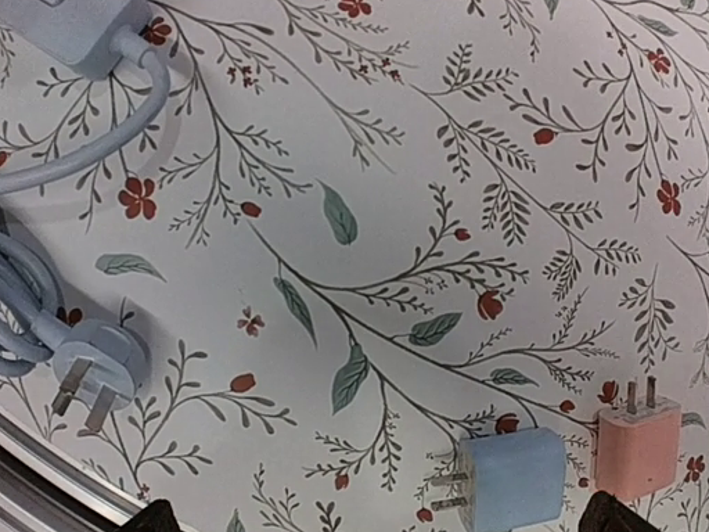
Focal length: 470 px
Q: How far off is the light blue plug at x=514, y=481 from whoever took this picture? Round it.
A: Looks like 17 cm.
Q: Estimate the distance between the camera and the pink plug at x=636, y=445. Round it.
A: Roughly 18 cm.
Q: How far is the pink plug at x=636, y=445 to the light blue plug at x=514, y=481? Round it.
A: Estimated: 6 cm.
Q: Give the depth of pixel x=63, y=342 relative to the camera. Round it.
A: 16 cm.
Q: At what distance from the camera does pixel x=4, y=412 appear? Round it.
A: Depth: 18 cm.
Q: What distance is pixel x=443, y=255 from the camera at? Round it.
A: Pixel x=443, y=255 sits about 19 cm away.
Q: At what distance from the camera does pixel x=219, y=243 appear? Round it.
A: 18 cm, roughly.
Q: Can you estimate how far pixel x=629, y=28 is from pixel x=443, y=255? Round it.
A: Straight line: 16 cm.
